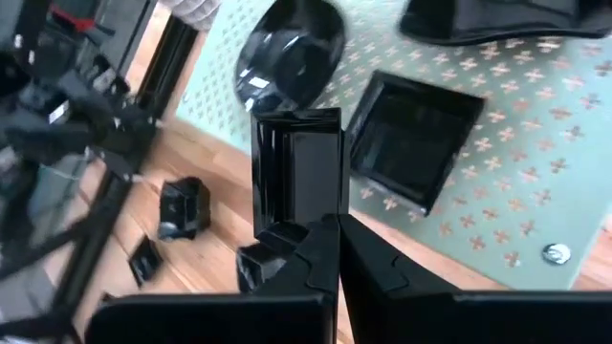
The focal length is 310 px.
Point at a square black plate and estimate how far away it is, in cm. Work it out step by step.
Position in the image: (297, 167)
Opposite edges: (296, 111), (299, 224)
Apparent size = √((299 − 296)² + (224 − 111)²) = 113 px
Actual size ≈ 4.6 cm
Depth = focal length × actual size ÷ apparent size = 310 × 4.6 ÷ 113 = 12.6 cm
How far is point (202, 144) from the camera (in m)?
0.480
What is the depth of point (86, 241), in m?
0.573
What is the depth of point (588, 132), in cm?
13.7
